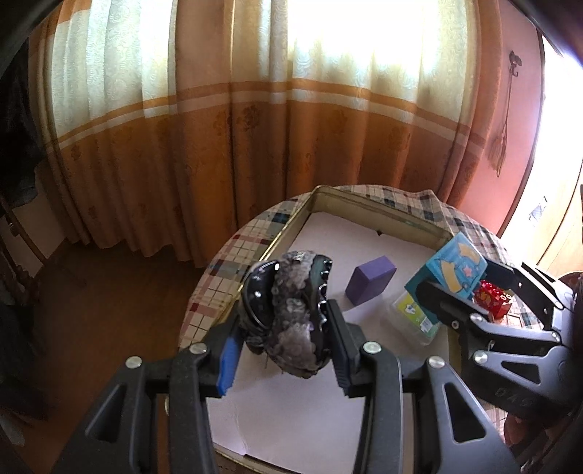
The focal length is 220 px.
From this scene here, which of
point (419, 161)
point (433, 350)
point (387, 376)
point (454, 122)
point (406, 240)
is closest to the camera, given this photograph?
point (387, 376)

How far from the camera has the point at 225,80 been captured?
1.518ft

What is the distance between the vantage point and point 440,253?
12.4 centimetres

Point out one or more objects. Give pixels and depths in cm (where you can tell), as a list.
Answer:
- gold-rimmed tray (292, 222): 22.3 cm
- red box (494, 299)
- purple block (370, 279): 17.2 cm

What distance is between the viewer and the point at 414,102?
0.429 m

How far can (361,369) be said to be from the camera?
70 mm

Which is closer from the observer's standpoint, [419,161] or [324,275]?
[324,275]

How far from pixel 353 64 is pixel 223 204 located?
587 mm

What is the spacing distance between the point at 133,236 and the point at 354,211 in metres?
1.061

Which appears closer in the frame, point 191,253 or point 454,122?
point 454,122

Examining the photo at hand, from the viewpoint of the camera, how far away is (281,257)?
0.411 ft

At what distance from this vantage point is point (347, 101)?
1.587ft

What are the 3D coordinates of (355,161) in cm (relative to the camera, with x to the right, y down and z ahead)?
(20.3, -25.4, 58.7)

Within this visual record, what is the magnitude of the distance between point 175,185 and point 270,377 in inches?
30.18

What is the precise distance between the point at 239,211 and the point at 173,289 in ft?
1.563

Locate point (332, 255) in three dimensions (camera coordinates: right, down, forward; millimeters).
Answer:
(53, 6, 244)

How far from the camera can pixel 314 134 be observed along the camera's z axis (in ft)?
1.871

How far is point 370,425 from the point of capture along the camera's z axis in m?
0.043
